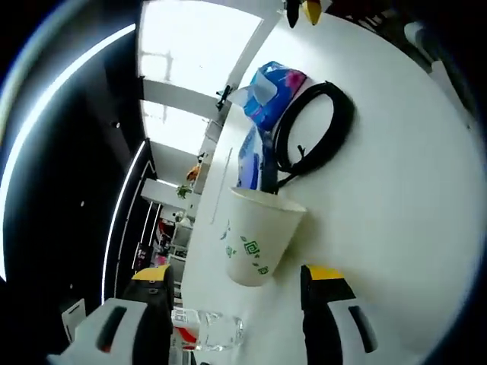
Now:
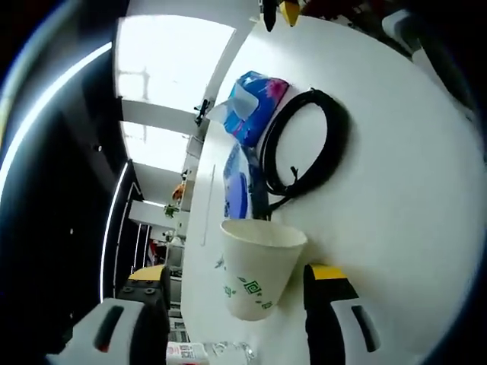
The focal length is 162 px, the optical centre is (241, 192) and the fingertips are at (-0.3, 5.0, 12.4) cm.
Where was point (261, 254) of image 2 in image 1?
[264, 215]
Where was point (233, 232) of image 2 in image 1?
[241, 193]
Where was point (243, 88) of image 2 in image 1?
[264, 76]
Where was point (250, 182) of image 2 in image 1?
[262, 161]
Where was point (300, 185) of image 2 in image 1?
[305, 161]
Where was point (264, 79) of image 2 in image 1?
[284, 69]
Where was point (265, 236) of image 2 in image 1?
[269, 202]
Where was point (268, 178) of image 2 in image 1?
[279, 159]
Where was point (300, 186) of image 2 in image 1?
[305, 163]
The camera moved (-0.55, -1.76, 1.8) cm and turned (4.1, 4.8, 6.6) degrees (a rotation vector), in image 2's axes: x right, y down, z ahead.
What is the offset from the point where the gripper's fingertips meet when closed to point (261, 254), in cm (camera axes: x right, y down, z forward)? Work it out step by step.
In image 1: (264, 215)
Lens distortion: too large to triangulate
Depth ≈ 10.0 cm
Right of the camera ≈ 1.4 cm
Down from the camera ≈ 4.0 cm
Offset = (right, down, depth) − fingertips = (1.4, 4.0, 10.0) − (-0.3, 5.0, 12.4) = (1.7, -1.0, -2.4) cm
Would closing now pinch that exact spot? maybe
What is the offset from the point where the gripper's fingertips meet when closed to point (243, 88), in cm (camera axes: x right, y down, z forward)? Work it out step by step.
In image 1: (264, 76)
Lens distortion: too large to triangulate
Depth ≈ 23.0 cm
Right of the camera ≈ 0.4 cm
Down from the camera ≈ -17.5 cm
Offset = (right, down, depth) − fingertips = (0.4, -17.5, 23.0) − (-0.3, 5.0, 12.4) = (0.7, -22.5, 10.6) cm
Would closing now pinch that exact spot? no
